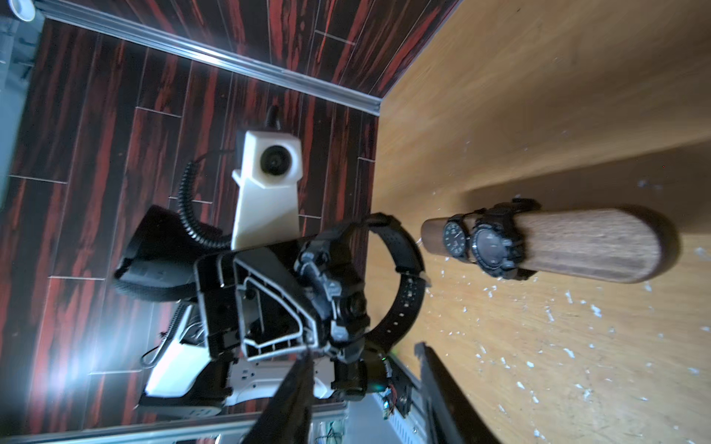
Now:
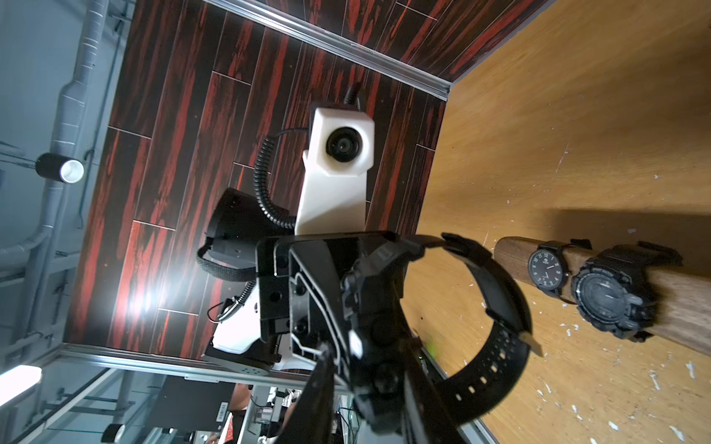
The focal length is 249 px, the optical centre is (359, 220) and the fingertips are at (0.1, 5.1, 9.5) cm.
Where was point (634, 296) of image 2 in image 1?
[506, 239]
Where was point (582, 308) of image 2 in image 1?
[480, 262]
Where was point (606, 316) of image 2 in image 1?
[494, 263]
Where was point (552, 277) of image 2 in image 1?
[460, 244]
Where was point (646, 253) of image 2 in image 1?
[513, 205]
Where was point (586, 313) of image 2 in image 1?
[483, 265]
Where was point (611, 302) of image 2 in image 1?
[495, 250]
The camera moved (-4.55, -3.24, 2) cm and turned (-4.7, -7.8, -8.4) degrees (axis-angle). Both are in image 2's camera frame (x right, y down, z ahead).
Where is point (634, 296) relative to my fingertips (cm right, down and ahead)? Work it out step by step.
Match in image 1: (506, 239)
Lens distortion: small
Without the rotation = (506, 239) rotated by (4.7, 7.8, 8.4) degrees = (551, 245)
Parallax in x = 551 − 634 = -83 px
Pixels from centre = 551 − 359 = 192 px
Depth = (focal length × move right − pixels from centre × move ahead) / parallax = (249 × (-4.55) − 192 × 2) / (-83) = (-1132.95 − 384) / (-83) = -1516.95 / (-83) = 18.3 cm
Right of the camera ≈ 20.3 cm
Down from the camera ≈ 5.3 cm
Offset = (right, down, depth) − fingertips = (20.3, 5.3, 18.3) − (0.1, 5.1, 9.5) = (20.2, 0.2, 8.8) cm
Is that point where the fingertips would close? no
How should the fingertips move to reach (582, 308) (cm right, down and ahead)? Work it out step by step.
Match in image 1: (480, 262)
Lens distortion: small
Without the rotation = (480, 262) rotated by (4.7, 7.8, 8.4) degrees = (516, 265)
Parallax in x = 516 − 582 = -66 px
Pixels from centre = 516 − 359 = 157 px
Depth = (focal length × move right − pixels from centre × move ahead) / parallax = (249 × (-4.55) − 157 × 2) / (-66) = (-1132.95 − 314) / (-66) = -1446.95 / (-66) = 21.9 cm
Right of the camera ≈ 19.7 cm
Down from the camera ≈ 7.3 cm
Offset = (right, down, depth) − fingertips = (19.7, 7.3, 21.9) − (0.1, 5.1, 9.5) = (19.6, 2.2, 12.4) cm
Is that point where the fingertips would close? no
